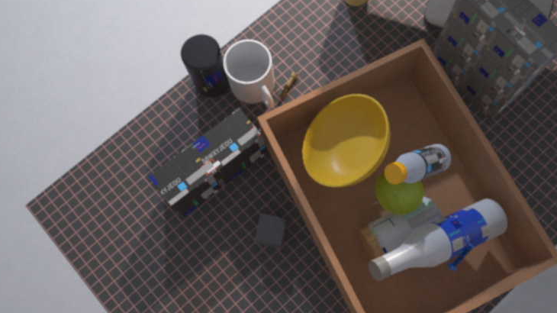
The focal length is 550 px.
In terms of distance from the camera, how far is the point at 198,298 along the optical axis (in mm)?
908

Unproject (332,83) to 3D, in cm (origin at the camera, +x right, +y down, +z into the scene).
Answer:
(8.6, -11.6, 87.2)

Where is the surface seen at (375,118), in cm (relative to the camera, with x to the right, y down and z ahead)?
(15.1, -5.9, 85.0)

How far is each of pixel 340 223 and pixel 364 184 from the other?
0.080 metres

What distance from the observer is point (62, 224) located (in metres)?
0.956

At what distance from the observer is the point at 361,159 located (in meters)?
0.852

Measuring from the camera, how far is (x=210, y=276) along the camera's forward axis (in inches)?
36.08

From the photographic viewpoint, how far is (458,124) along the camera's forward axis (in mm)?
885

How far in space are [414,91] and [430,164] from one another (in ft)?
0.763

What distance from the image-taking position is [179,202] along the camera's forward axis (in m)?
0.870

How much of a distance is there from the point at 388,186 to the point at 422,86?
0.232 m

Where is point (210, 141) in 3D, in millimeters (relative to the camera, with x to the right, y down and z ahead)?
(-108, -24, 881)

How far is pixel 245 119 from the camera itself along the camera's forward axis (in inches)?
34.97

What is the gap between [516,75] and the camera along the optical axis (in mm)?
814

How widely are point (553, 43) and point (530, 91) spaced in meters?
0.225

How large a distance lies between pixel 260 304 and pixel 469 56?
531 mm

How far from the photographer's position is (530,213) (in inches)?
31.39
